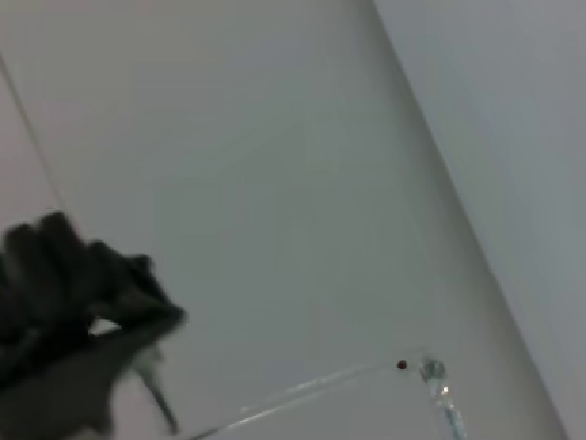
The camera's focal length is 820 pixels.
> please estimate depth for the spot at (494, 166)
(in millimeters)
around 782 mm
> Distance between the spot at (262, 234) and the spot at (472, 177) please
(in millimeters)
around 217 mm
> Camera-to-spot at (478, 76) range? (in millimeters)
around 756 mm
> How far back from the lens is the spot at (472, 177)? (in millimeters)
around 816 mm
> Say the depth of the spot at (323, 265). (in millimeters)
around 811 mm
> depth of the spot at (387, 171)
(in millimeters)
around 833 mm
